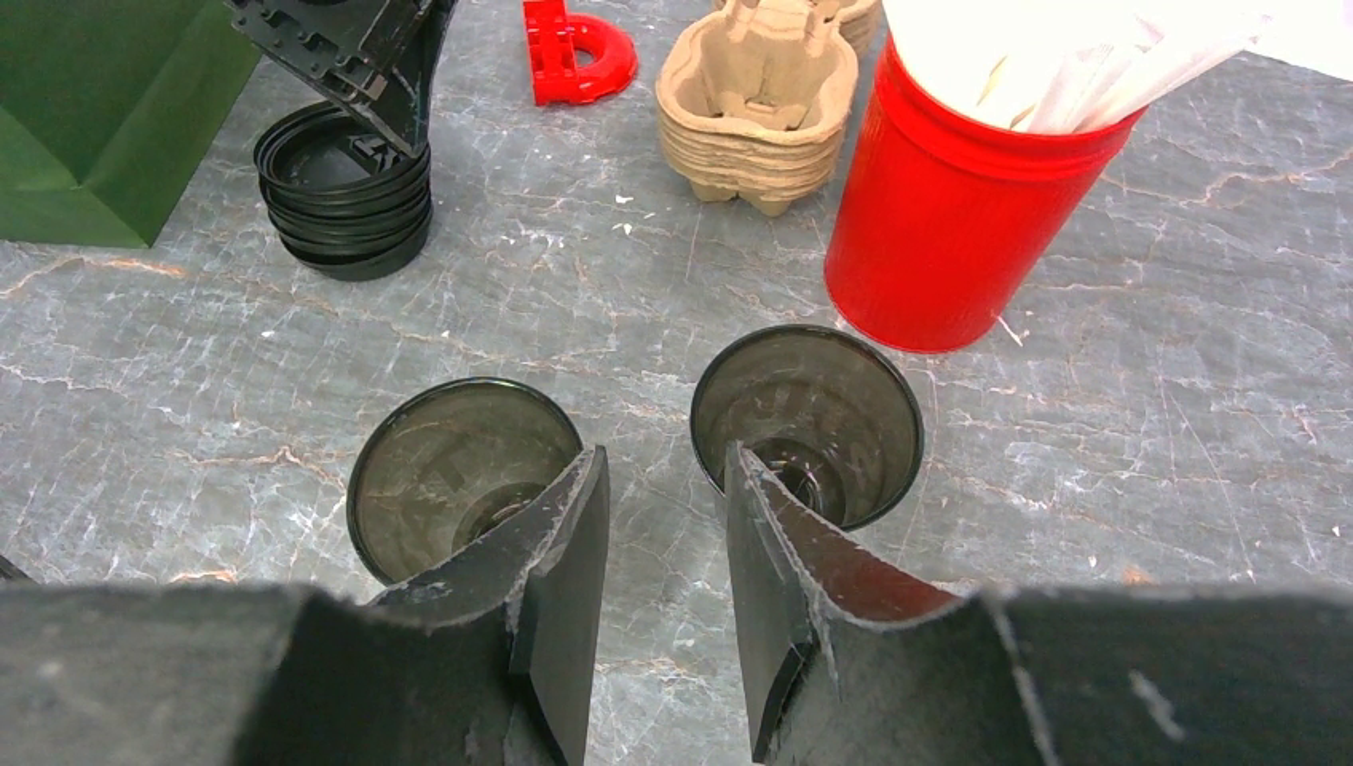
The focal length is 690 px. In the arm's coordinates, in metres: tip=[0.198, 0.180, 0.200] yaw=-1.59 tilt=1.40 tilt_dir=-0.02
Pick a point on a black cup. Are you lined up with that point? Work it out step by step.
Black cup: at (476, 442)
Going straight down, the gripper lands at: (679, 628)
Offset right in the picture ≈ -0.086 m
Offset up in the picture ≈ 0.066 m
Picture right, in the arm's axes = (cos(yaw), sin(yaw)) = (cos(-1.59), sin(-1.59)) = (-0.019, -1.000)
Picture up, in the arm's axes = (-sin(yaw), cos(yaw)) = (1.000, -0.019)
Move = offset right * picture right + offset up * picture up = -0.086 * (-0.019, -1.000) + 0.066 * (1.000, -0.019) = (0.068, 0.085) m
Target = tip + move = (0.198, 0.180) + (0.068, 0.085) = (0.266, 0.265) m
Distance to move = sqrt(0.068^2 + 0.085^2) = 0.109 m
Lined up (within 0.02 m)? 0.109 >= 0.02, so no
